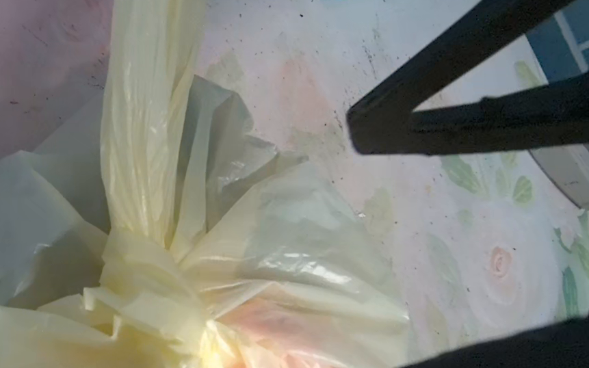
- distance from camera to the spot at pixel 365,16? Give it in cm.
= 41.7
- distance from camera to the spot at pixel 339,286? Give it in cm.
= 17.3
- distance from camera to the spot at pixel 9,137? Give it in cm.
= 19.4
